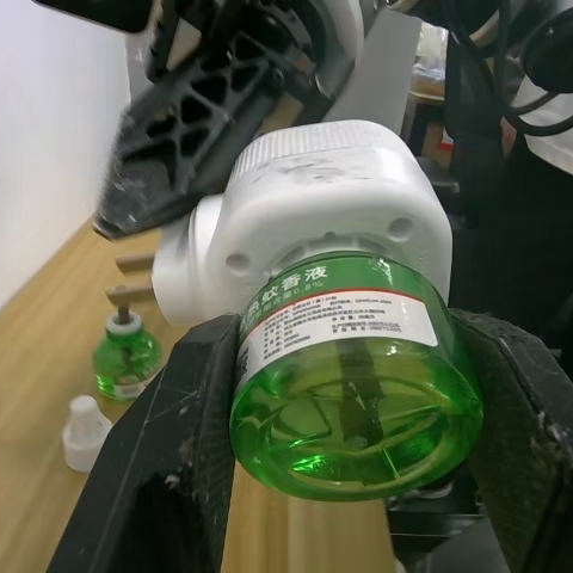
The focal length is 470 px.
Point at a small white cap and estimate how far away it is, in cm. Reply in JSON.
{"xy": [84, 430], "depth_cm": 25.8}
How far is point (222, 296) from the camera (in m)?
0.10
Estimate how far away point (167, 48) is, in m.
0.13
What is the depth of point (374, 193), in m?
0.09
